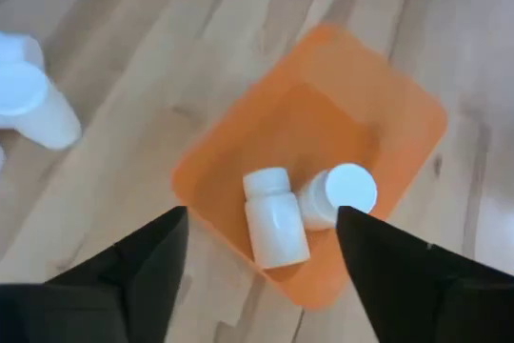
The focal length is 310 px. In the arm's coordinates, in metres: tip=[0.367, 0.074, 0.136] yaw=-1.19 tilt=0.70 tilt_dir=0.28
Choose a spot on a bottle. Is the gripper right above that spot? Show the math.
Bottle: at (279, 244)
Spot straight below the gripper: (237, 255)
Offset right in the picture ≈ 0.027 m
Offset up in the picture ≈ 0.004 m
Picture right, in the arm's axes = (cos(yaw), sin(yaw)) = (cos(-1.19), sin(-1.19)) = (0.372, -0.928)
Picture up, in the arm's axes = (-sin(yaw), cos(yaw)) = (0.928, 0.372)
Move = offset right × picture right + offset up × picture up = 0.027 × (0.372, -0.928) + 0.004 × (0.928, 0.372) = (0.014, -0.024) m
Target = tip + move = (0.367, 0.074) + (0.014, -0.024) = (0.381, 0.050) m
Length of the move = √(0.014² + (-0.024)²) = 0.028 m
Lined up (within 0.02 m)? 0.028 ≥ 0.02, so no
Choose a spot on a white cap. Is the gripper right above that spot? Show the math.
White cap: at (266, 181)
Spot straight below the gripper: (237, 255)
Offset right in the picture ≈ 0.019 m
Offset up in the picture ≈ 0.050 m
Picture right, in the arm's axes = (cos(yaw), sin(yaw)) = (cos(-1.19), sin(-1.19)) = (0.372, -0.928)
Picture up, in the arm's axes = (-sin(yaw), cos(yaw)) = (0.928, 0.372)
Move = offset right × picture right + offset up × picture up = 0.019 × (0.372, -0.928) + 0.050 × (0.928, 0.372) = (0.053, 0.001) m
Target = tip + move = (0.367, 0.074) + (0.053, 0.001) = (0.420, 0.075) m
Length of the move = √(0.053² + 0.001²) = 0.053 m
Lined up (within 0.02 m)? 0.053 ≥ 0.02, so no
